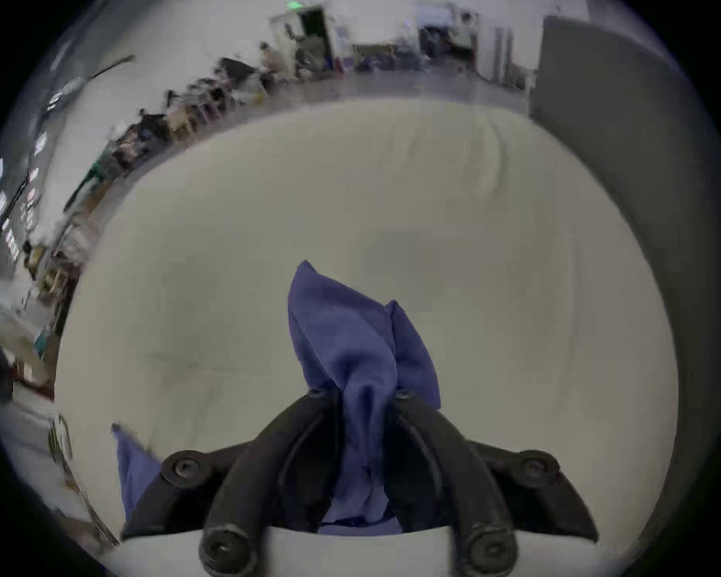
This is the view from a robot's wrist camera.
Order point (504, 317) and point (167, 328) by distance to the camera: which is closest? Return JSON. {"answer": "point (504, 317)"}
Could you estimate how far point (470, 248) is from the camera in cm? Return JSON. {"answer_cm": 27}
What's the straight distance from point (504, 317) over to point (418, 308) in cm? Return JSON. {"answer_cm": 11}
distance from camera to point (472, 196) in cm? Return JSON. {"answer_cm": 32}
